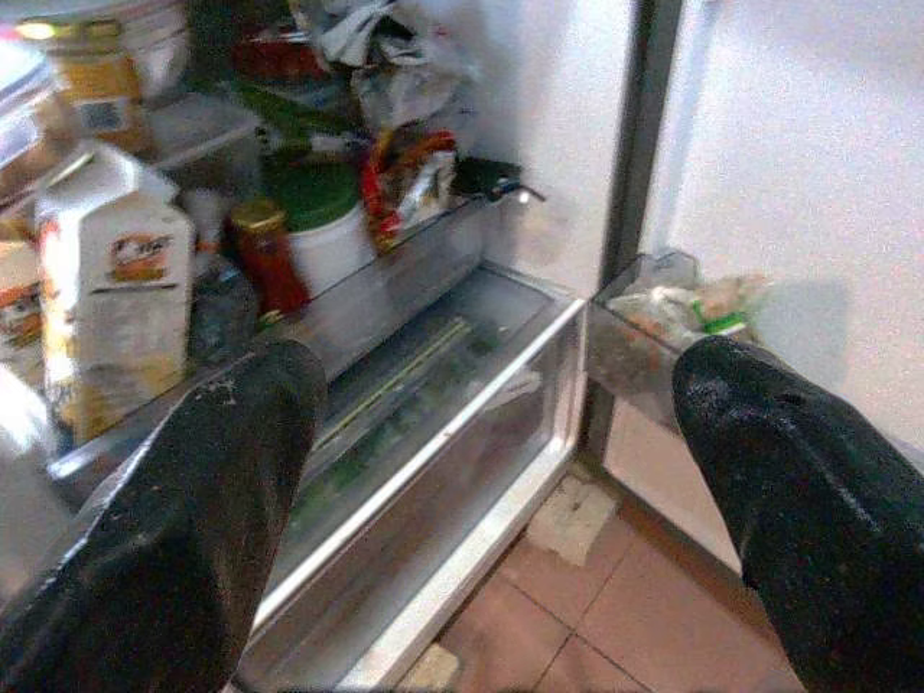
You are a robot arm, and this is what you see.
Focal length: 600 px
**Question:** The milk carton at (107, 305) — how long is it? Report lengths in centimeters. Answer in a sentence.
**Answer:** The longest side of the milk carton at (107, 305) is approximately 18.4 centimeters.

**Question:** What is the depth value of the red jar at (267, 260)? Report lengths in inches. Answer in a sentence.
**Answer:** The camera sees the red jar at (267, 260) at a depth of 18.7 inches.

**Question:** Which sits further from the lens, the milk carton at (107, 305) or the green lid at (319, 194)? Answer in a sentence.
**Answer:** Looking at the green lid at (319, 194) and the milk carton at (107, 305), the one further back is the green lid.

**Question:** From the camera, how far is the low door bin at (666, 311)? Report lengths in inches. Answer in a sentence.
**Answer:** The low door bin at (666, 311) appears at a camera distance of 19.3 inches.

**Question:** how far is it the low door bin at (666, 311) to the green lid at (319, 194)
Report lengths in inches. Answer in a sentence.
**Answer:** As the crow flies, the low door bin at (666, 311) to the green lid at (319, 194) is 12.1 inches.

